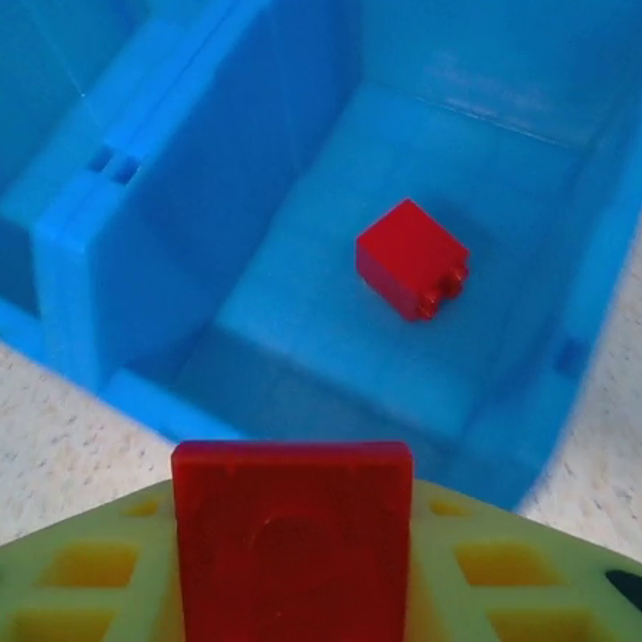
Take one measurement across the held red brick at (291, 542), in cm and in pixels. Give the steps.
Actual size ≈ 2.9 cm
Edges: (177, 542), (409, 542)
Size in pixels = 409 − 177 = 232 px
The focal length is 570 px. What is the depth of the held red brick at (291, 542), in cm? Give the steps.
Depth = focal length × actual size / size in pixels = 570 × 2.9 / 232 = 7.1 cm
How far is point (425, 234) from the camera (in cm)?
24.7
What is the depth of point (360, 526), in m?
0.072
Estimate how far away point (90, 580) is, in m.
0.070
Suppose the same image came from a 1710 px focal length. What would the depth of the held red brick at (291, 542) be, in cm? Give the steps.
Depth = focal length × actual size / size in pixels = 1710 × 2.9 / 232 = 21.4 cm
